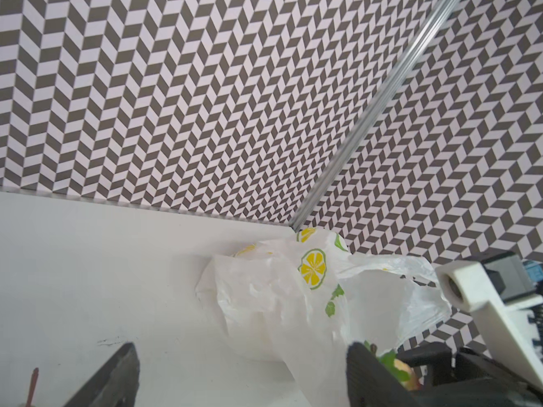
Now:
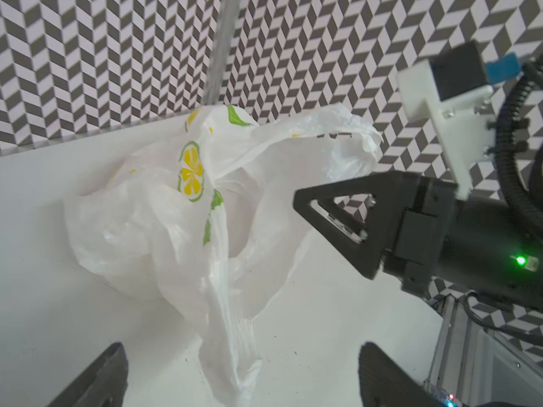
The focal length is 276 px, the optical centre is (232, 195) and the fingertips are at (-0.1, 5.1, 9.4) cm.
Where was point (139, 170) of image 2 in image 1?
[276, 253]
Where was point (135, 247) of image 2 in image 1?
[265, 304]
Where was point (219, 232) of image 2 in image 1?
[344, 311]
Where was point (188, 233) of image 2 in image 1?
[311, 306]
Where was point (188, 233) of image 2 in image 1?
[311, 306]
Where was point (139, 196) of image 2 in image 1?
[282, 269]
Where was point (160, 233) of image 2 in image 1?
[295, 299]
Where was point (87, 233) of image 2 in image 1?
[234, 282]
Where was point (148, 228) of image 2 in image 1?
[286, 293]
